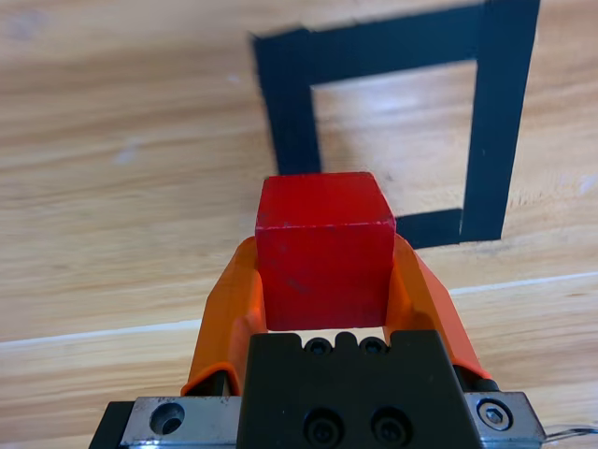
Q: How do the spot at pixel (248, 240) and the spot at pixel (181, 313) compare, which is closer to the camera?
A: spot at pixel (248, 240)
Q: Give a pixel on the red cube, and its distance along the optical axis in cm.
A: (324, 248), 10.5 cm
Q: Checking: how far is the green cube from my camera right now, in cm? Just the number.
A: No green cube in this image.
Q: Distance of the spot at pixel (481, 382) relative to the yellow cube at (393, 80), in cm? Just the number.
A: Yellow cube not visible.
